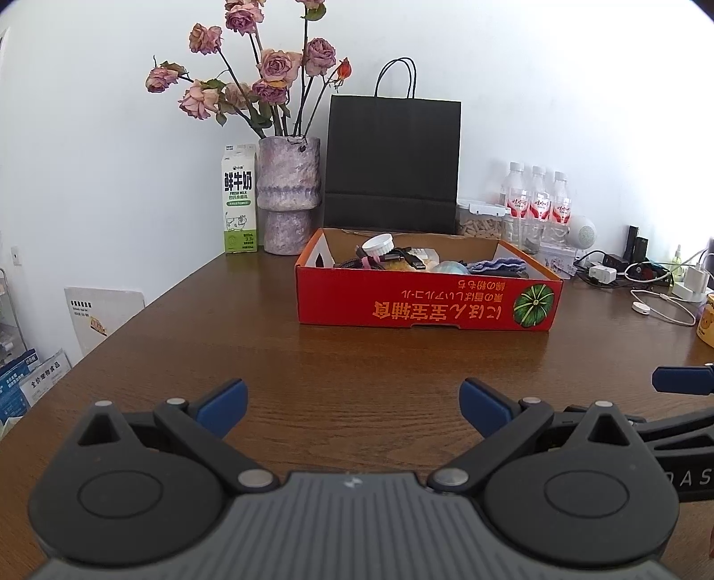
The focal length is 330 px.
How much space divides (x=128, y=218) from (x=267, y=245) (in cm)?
48.1

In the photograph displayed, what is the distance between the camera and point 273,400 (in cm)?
25.8

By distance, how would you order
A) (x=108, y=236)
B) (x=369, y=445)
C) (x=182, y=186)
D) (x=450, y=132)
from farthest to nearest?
(x=108, y=236), (x=182, y=186), (x=450, y=132), (x=369, y=445)

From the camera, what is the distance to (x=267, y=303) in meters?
0.438

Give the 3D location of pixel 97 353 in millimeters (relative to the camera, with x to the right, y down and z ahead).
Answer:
(-294, 62, 293)

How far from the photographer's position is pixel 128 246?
31.18 inches

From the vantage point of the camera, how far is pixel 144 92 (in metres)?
0.627

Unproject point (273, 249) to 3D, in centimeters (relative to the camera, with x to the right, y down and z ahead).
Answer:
(-16.5, -10.1, 66.3)

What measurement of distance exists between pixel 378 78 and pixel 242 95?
291 millimetres

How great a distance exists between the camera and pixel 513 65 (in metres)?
0.565

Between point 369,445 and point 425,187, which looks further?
point 425,187

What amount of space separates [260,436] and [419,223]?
503 millimetres

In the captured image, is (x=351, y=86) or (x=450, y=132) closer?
(x=450, y=132)

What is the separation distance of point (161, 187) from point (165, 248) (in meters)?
0.166

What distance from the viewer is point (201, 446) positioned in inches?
2.67

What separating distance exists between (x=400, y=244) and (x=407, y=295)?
0.726 feet

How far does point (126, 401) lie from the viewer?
23.2 cm

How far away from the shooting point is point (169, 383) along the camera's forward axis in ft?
0.870

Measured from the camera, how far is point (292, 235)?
64.9cm

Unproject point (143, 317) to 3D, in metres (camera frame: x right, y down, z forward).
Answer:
(-0.283, 0.025, 0.381)

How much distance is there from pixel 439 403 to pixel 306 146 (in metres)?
0.517

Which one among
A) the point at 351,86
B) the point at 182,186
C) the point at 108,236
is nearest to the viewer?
the point at 351,86

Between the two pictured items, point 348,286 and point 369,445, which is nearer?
point 369,445
